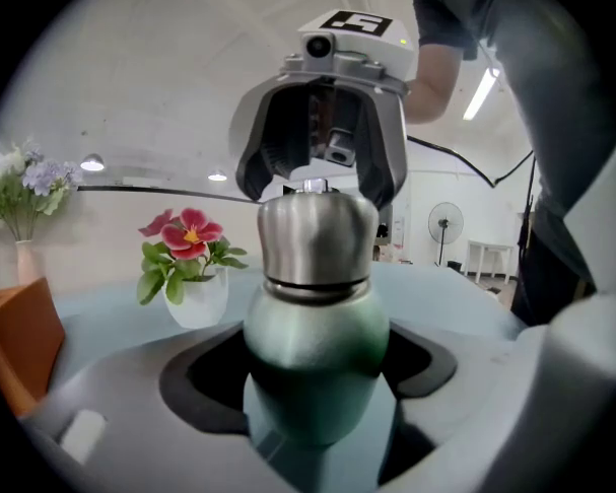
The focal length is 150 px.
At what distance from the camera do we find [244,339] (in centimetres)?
8.6

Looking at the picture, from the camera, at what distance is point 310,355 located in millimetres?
64

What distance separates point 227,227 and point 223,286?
1.541 ft

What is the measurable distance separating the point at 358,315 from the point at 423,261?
3594 millimetres

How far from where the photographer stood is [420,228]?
2.761 metres

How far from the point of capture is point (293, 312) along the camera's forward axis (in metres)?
0.070

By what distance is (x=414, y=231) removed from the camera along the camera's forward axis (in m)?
2.864

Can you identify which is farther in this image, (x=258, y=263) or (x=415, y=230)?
(x=415, y=230)

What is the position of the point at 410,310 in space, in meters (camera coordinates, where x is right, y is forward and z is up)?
(0.163, 0.205, -0.102)

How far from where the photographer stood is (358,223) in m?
0.065

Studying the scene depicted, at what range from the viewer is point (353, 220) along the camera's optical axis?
0.064 meters

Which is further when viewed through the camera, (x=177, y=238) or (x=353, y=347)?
(x=177, y=238)

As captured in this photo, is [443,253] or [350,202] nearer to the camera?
[350,202]

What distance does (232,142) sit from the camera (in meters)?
0.066

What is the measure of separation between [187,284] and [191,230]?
0.059m

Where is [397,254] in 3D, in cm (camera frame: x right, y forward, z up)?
(201.7, 315.3, -16.8)

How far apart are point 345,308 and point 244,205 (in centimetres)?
69.8

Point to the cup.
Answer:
(313, 336)
